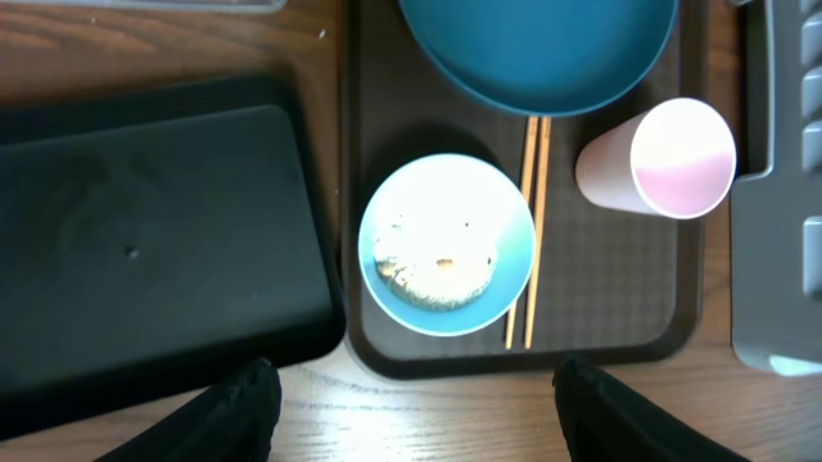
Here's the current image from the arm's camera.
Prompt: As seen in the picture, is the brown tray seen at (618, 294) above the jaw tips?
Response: Yes.

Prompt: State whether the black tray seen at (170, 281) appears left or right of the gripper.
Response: Left, that's it.

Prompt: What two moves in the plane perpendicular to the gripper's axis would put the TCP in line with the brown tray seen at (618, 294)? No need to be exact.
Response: The in-plane displacement from the gripper axis to the brown tray seen at (618, 294) amounts to 17 centimetres right and 13 centimetres down.

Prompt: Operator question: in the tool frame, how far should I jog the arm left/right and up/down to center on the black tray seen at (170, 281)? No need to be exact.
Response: To center the black tray seen at (170, 281) on the tool axis, the gripper moves 17 centimetres left and 9 centimetres down.

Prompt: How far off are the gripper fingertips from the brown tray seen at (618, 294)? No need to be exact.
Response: 31 centimetres away.

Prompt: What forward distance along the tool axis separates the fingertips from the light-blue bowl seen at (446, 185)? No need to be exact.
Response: Approximately 21 centimetres.

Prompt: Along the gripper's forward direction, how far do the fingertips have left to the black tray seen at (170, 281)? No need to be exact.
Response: Approx. 18 centimetres.

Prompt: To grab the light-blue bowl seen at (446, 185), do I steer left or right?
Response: Right, no doubt.

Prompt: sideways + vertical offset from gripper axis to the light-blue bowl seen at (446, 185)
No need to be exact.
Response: The gripper should go 2 centimetres right and 3 centimetres down.

